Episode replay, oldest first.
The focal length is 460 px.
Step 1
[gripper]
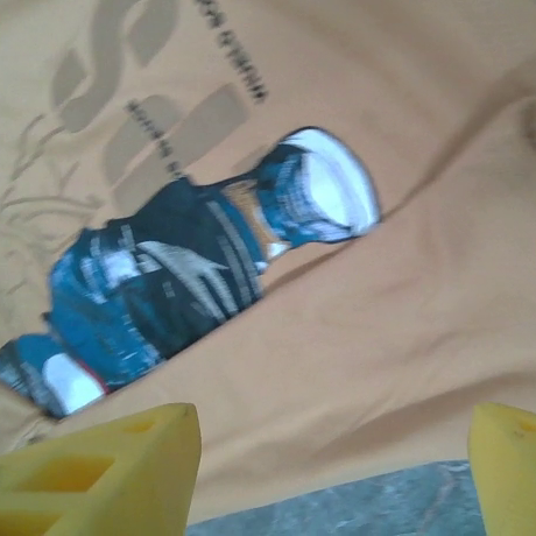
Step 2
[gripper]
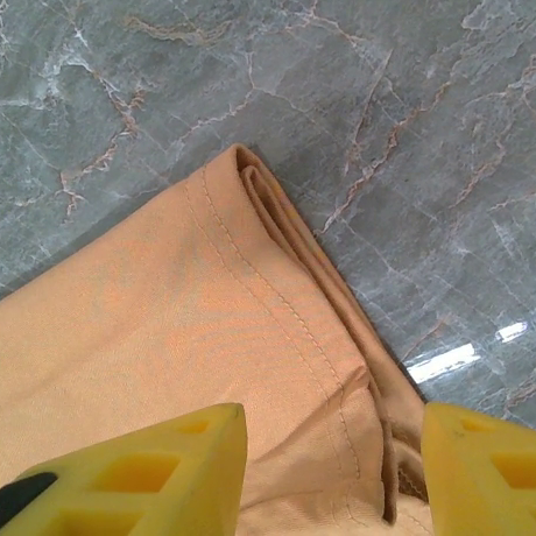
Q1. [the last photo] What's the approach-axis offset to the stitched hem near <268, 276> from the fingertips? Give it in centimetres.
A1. 5.3

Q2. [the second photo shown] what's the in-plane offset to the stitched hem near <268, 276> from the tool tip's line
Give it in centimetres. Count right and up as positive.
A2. -2.0, 0.5

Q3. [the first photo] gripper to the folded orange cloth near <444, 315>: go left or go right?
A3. right

